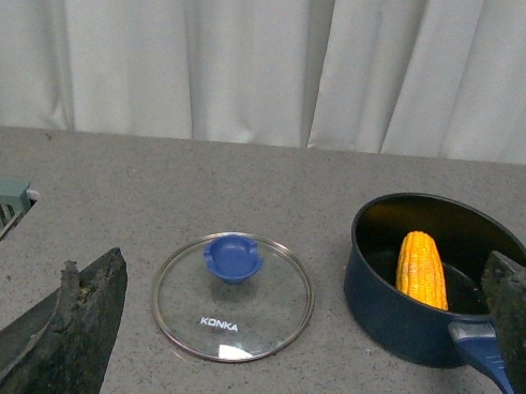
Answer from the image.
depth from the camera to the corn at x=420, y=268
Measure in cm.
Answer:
~42.3 cm.
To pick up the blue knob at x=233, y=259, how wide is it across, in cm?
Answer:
~5.4 cm.
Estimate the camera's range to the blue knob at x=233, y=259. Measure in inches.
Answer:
~17.1 in.
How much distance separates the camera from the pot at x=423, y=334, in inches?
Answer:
~14.5 in.
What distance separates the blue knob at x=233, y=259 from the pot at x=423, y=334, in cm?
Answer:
~19.0 cm.
